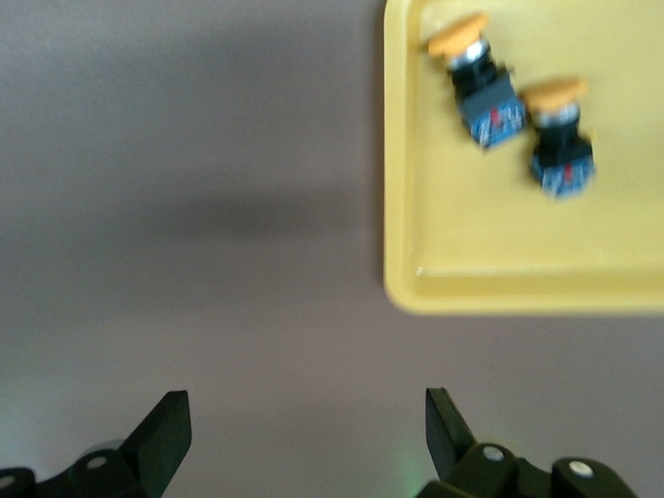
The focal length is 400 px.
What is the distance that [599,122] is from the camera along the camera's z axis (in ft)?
0.938

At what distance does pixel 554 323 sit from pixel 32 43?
0.488 m

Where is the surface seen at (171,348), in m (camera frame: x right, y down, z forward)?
(-0.177, 0.106, 0.436)

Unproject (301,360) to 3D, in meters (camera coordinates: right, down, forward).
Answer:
(-0.036, 0.118, 0.431)

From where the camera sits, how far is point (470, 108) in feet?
0.860

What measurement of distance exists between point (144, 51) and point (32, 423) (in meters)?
0.520

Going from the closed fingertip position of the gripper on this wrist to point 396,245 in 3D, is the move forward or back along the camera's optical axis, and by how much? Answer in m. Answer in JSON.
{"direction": "forward", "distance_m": 0.162}

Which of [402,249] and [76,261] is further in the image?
[76,261]

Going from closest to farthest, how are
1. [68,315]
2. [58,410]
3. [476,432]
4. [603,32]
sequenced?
[603,32] < [68,315] < [476,432] < [58,410]

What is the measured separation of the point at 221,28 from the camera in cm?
27.1

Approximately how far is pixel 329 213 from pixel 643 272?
0.277 meters

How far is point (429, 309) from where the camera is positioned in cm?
35.2

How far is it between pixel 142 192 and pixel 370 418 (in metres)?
0.348

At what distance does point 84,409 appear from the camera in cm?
50.5

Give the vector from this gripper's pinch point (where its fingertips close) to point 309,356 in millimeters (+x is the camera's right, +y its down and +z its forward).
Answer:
(-15, 52, 262)

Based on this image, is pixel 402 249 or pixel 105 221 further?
pixel 105 221

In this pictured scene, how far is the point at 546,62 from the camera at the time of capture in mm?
269

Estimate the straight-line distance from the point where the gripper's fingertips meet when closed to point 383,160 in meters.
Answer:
0.202

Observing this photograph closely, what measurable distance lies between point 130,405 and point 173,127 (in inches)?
14.33

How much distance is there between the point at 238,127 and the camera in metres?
0.306

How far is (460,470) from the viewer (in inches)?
3.87

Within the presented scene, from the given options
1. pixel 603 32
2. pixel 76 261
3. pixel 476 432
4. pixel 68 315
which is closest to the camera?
pixel 603 32

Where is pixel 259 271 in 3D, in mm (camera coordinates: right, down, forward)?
(-69, 19, 374)

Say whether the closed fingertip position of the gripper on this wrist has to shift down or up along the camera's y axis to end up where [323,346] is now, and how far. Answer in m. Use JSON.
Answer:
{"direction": "down", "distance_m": 0.039}

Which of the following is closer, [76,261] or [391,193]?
[391,193]

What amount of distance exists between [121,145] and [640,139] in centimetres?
39.5

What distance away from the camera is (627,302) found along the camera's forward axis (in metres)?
0.335
